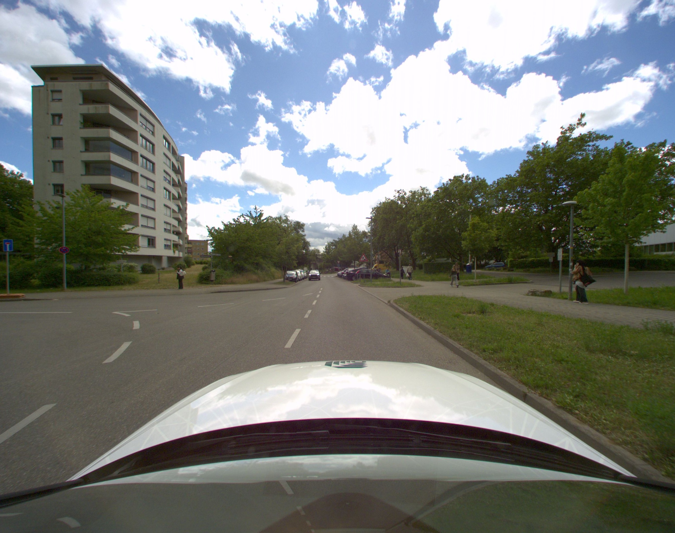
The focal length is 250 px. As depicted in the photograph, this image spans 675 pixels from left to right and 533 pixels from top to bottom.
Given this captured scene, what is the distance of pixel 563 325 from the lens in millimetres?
5773

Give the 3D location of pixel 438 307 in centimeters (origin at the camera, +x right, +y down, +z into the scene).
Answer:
(323, 142, 850)

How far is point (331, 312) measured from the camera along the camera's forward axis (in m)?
8.62

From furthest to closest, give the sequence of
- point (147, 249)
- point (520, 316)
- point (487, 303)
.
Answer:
point (147, 249)
point (487, 303)
point (520, 316)

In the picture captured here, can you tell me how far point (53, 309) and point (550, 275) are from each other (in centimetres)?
3360

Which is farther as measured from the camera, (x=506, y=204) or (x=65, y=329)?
(x=506, y=204)

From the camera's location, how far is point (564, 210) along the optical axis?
22.7 meters

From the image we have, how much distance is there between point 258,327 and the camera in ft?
21.9

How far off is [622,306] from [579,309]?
1.95 meters

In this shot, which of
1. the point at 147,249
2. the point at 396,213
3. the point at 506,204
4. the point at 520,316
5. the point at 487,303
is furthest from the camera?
the point at 396,213

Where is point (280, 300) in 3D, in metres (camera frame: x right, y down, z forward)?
(-3.02, 1.72, 12.29)

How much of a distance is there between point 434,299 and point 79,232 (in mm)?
23613

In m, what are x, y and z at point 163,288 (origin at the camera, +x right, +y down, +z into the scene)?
(-12.78, 1.67, 18.11)

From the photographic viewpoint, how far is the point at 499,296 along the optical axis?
11871 millimetres

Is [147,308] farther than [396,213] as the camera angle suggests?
No

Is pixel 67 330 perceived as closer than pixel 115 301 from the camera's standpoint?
Yes

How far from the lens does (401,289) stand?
17.6 m

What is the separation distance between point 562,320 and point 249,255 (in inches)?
1038

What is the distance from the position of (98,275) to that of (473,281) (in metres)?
27.8

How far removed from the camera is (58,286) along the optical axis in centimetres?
1691

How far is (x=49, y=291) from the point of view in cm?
1570

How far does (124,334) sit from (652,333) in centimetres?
1151

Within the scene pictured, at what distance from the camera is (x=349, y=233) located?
45.1m
